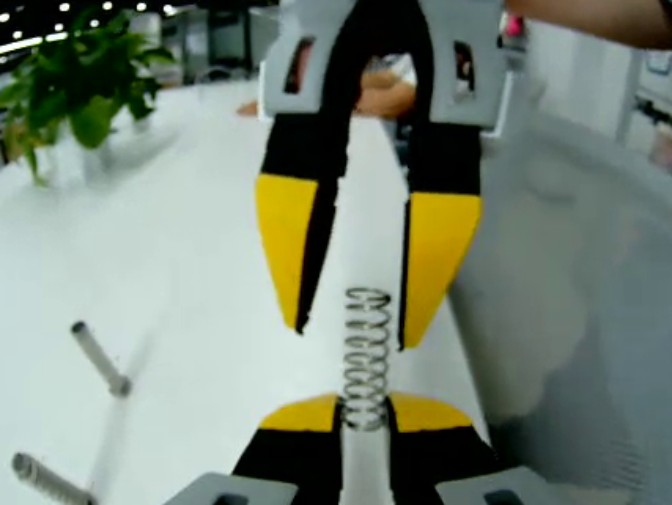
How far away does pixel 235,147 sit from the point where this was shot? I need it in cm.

Pixel 235,147 has a depth from the camera of 55.4 centimeters.

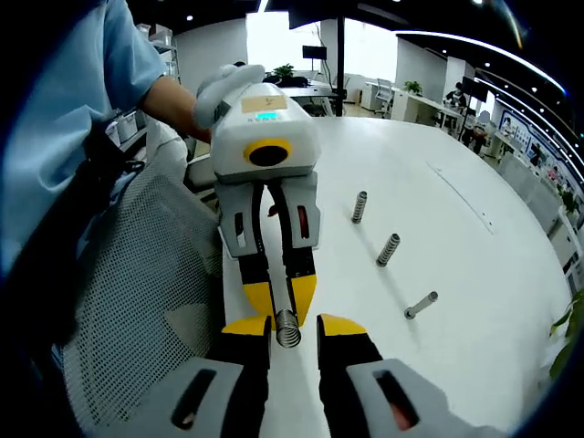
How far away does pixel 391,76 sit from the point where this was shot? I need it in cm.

Pixel 391,76 has a depth from the camera of 319.8 centimeters.

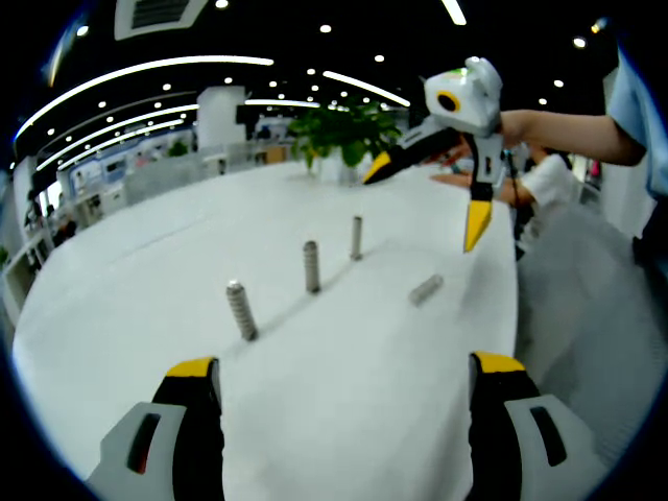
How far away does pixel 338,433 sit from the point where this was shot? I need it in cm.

Pixel 338,433 has a depth from the camera of 11.0 centimeters.

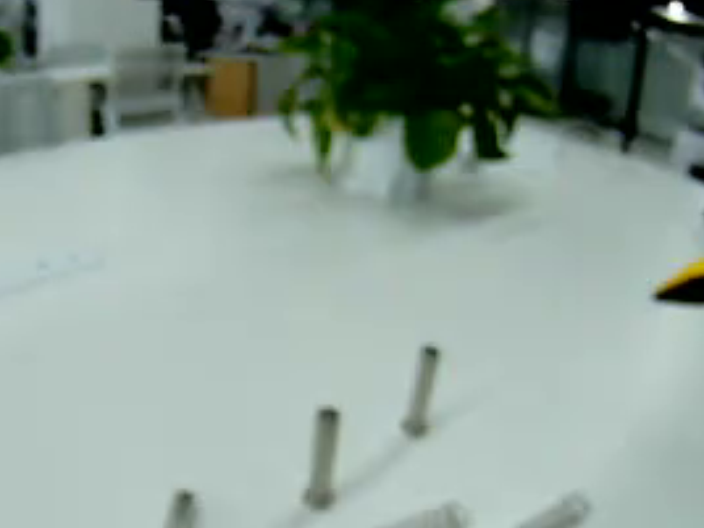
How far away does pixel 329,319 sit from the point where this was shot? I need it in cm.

Pixel 329,319 has a depth from the camera of 44.9 centimeters.

